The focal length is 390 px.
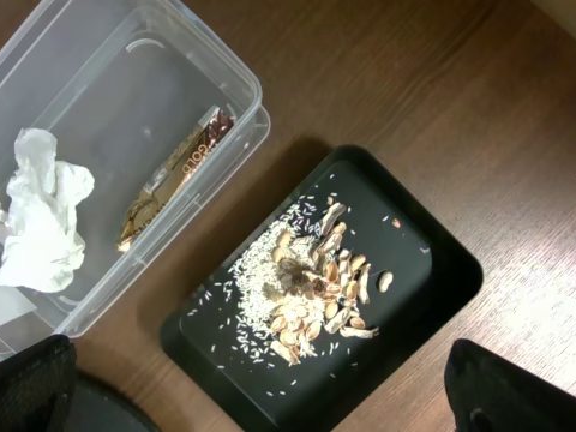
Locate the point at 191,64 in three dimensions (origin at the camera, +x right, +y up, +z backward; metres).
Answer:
(-0.100, 0.157, -0.396)

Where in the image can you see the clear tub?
[239,89]

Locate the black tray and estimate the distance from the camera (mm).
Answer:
(430,257), 406 mm

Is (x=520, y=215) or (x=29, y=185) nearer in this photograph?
(x=29, y=185)

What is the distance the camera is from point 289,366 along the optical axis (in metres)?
0.408

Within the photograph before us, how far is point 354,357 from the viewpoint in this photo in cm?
40.7

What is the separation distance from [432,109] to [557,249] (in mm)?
187

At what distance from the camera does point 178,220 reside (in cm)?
39.3

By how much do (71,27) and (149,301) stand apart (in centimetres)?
27.6

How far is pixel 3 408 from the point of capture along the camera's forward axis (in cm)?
6.5

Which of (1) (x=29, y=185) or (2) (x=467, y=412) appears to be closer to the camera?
(2) (x=467, y=412)

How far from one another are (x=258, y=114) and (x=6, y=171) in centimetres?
27.5

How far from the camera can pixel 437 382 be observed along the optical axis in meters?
0.413

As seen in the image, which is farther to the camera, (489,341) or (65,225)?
(489,341)

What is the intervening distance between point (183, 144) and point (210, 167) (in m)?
0.081

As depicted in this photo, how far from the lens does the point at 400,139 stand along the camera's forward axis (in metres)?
0.404

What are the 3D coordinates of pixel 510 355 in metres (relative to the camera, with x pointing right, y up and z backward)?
(0.226, -0.143, -0.413)

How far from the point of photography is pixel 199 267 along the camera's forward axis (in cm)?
40.6

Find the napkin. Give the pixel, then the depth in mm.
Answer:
(40, 209), 330 mm

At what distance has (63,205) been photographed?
0.367 metres
